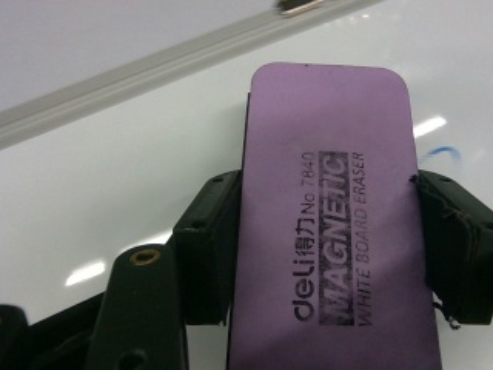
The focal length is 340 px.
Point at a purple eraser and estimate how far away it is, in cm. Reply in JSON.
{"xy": [333, 312], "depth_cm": 7.6}
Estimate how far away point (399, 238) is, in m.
0.083
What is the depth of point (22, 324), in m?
0.053
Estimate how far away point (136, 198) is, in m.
0.128
